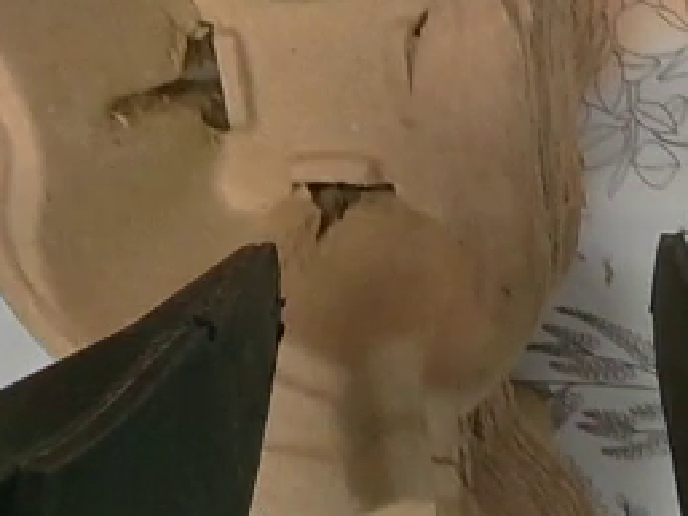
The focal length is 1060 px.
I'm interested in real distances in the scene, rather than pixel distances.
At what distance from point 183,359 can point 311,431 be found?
7.7cm

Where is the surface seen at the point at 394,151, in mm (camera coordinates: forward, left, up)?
(199, -10, 20)

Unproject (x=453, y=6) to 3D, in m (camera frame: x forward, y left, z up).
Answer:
(0.139, -0.015, 0.034)

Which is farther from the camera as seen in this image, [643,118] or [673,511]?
[673,511]

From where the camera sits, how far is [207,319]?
11.6 centimetres

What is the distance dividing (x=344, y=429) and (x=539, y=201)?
0.053 metres

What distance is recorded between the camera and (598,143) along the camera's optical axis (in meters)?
0.208

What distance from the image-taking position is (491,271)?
156 millimetres

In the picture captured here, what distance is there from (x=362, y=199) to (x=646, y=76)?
0.060 meters

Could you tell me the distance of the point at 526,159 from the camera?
146mm

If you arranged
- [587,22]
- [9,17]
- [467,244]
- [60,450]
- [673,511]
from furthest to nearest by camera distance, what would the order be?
[673,511] → [587,22] → [9,17] → [467,244] → [60,450]

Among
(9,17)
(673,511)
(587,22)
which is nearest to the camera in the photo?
(9,17)

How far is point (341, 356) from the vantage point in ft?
0.577

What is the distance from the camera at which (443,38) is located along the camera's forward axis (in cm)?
14.2

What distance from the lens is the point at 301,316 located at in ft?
0.602

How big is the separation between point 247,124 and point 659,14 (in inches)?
3.26

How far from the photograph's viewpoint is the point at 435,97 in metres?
0.147

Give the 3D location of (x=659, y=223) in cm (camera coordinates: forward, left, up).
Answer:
(20.8, -6.4, 0.7)

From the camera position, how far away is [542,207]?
0.492 ft

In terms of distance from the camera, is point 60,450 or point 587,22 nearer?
point 60,450

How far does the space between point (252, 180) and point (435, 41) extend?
0.076m

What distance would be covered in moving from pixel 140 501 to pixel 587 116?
0.454 feet

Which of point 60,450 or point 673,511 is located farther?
point 673,511
